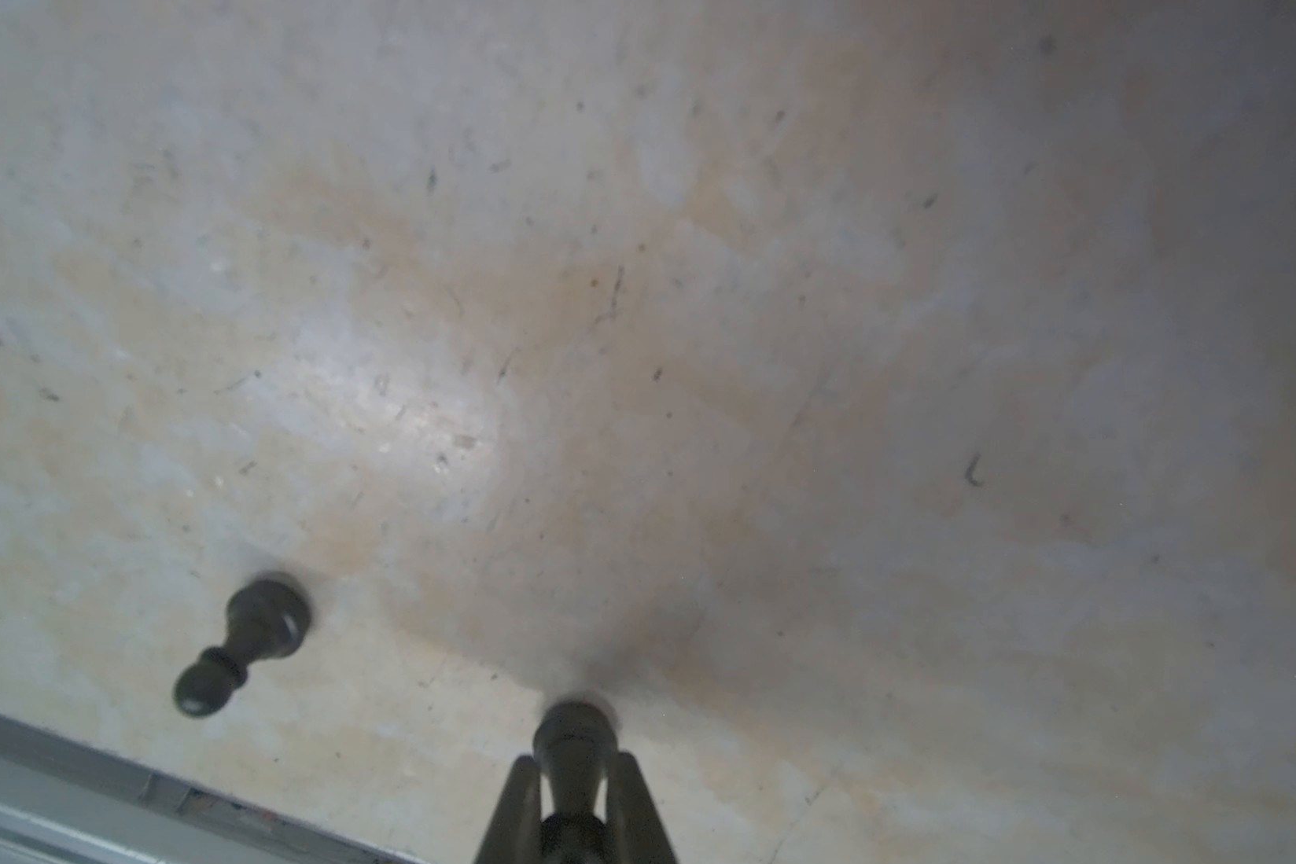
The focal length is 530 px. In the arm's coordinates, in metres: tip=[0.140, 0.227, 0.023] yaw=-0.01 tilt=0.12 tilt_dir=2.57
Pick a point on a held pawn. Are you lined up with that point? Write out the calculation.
Held pawn: at (570, 739)
Spot straight below the gripper: (580, 757)
Gap right in the image ≈ -0.003 m
Gap up in the image ≈ -0.003 m
Image right, in the arm's axes = (cos(yaw), sin(yaw)) = (cos(-0.01), sin(-0.01)) = (1.000, -0.010)
Image up, in the arm's axes = (-sin(yaw), cos(yaw)) = (0.010, 1.000)
Move = gap right × image right + gap up × image up = -0.003 × (1.000, -0.010) + (-0.003) × (0.010, 1.000) = (-0.003, -0.003) m
New position = tip + move = (0.140, 0.227) + (-0.003, -0.003) = (0.137, 0.224) m
Distance to move = √((-0.003)² + (-0.003)²) = 0.004 m
Lined up (within 0.02 m)? 0.004 < 0.02, so yes
